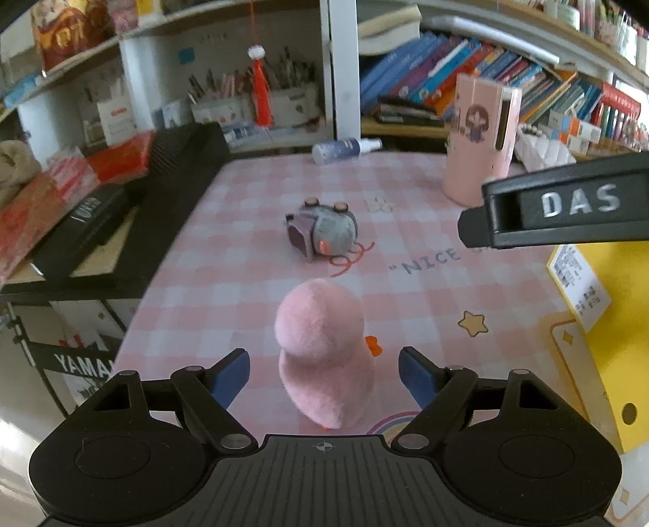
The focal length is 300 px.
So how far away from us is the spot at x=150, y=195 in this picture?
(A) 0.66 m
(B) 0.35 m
B
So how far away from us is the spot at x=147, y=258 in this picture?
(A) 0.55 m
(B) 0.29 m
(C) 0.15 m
B
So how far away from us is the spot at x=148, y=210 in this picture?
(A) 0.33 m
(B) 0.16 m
A
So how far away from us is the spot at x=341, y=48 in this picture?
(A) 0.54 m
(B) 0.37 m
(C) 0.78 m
B
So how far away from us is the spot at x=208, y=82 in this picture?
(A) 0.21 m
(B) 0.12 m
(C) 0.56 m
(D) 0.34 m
C
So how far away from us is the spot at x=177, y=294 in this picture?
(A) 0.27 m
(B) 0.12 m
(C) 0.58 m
A
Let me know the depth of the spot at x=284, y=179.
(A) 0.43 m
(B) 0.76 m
A
